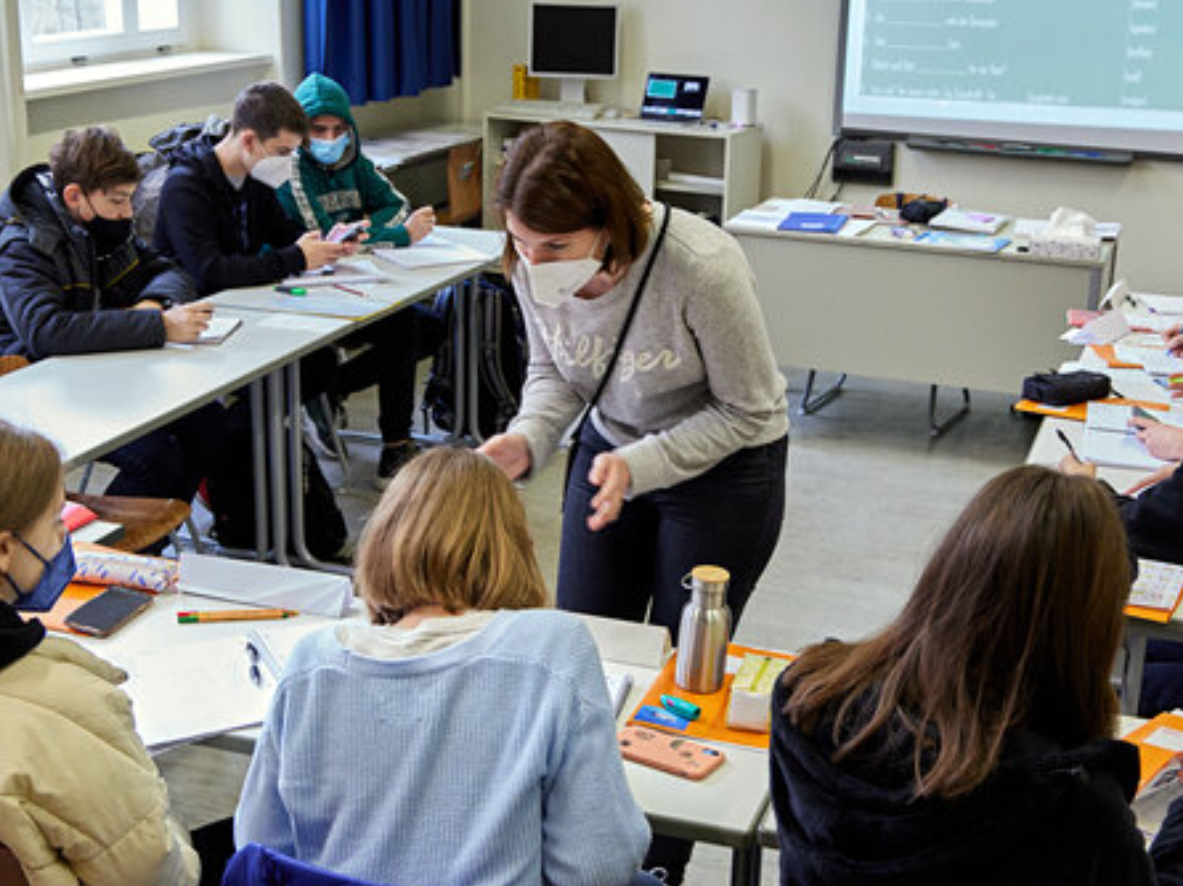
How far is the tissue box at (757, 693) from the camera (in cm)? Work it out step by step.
Edge pixels: (766, 654), (744, 732)
Real size parallel to the image plane ≈ 10.9 cm
Size in the image = √((766 − 744)² + (732 − 654)²) = 81 px
Focal length ≈ 1620 px
Depth = focal length × real size / size in the image = 1620 × 10.9 / 81 = 218.0 cm
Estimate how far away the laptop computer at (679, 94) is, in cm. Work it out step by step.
Edge pixels: (642, 97), (707, 96)
Real size parallel to the image plane ≈ 27.7 cm
Size in the image = √((707 − 642)² + (97 − 96)²) = 65 px
Depth = focal length × real size / size in the image = 1620 × 27.7 / 65 = 690.4 cm
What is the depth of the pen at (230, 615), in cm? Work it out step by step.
Edge pixels: (176, 617), (298, 614)
Real size parallel to the image plane ≈ 18.8 cm
Size in the image = √((298 − 176)² + (617 − 614)²) = 122 px
Depth = focal length × real size / size in the image = 1620 × 18.8 / 122 = 249.6 cm
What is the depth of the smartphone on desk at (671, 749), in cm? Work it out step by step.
Edge pixels: (618, 733), (720, 767)
Real size parallel to the image plane ≈ 14.0 cm
Size in the image = √((720 − 618)² + (767 − 733)²) = 108 px
Depth = focal length × real size / size in the image = 1620 × 14.0 / 108 = 210.0 cm
